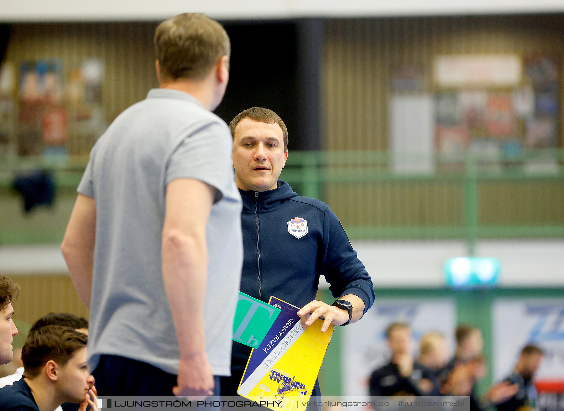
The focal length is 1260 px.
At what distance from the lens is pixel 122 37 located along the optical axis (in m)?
20.7

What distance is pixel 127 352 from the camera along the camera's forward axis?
3187 mm

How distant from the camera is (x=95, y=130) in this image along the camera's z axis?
67.1 feet

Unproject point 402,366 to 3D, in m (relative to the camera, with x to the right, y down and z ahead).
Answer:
(1.22, 1.62, 12.67)

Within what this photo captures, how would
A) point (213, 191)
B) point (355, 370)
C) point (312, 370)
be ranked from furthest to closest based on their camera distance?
point (355, 370) > point (312, 370) > point (213, 191)

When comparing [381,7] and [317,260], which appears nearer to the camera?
[317,260]

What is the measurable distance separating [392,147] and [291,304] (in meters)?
15.8

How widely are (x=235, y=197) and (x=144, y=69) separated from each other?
58.1ft

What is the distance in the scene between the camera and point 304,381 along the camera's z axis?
171 inches

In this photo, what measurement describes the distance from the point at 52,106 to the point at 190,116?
17.2 metres

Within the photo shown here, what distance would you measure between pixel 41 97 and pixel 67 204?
8.20 feet

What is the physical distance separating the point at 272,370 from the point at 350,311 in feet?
1.11

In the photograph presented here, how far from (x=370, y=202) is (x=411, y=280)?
8.04ft

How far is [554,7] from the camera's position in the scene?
59.8 feet

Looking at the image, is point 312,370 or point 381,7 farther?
point 381,7

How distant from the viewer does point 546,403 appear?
16094 millimetres

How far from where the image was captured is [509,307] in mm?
16937

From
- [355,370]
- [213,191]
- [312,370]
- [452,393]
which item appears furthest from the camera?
[355,370]

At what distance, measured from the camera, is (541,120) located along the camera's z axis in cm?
1991

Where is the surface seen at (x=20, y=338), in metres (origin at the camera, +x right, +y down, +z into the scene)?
(-2.50, 1.27, 12.00)

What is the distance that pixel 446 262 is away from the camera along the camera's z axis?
56.1 ft

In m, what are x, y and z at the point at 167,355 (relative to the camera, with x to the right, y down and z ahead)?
(-0.29, 0.38, 3.20)

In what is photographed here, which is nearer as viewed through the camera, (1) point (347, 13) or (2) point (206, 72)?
(2) point (206, 72)
